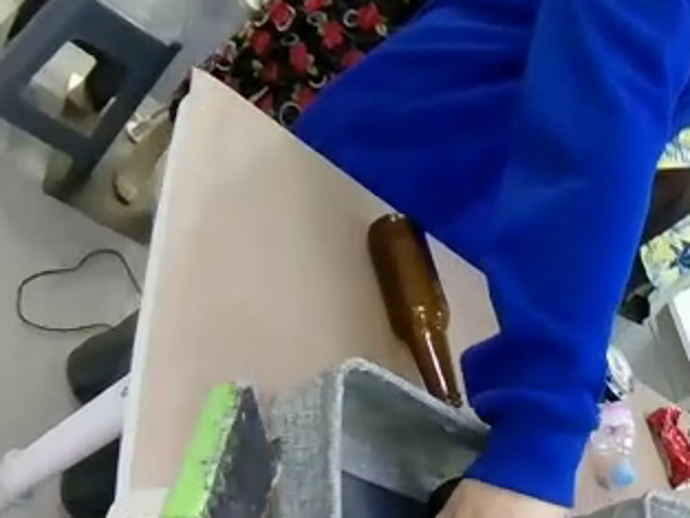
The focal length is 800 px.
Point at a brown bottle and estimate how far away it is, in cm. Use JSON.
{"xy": [404, 265], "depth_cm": 73.1}
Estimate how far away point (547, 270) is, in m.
0.565
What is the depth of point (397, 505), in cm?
58.1
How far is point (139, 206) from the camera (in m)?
1.548
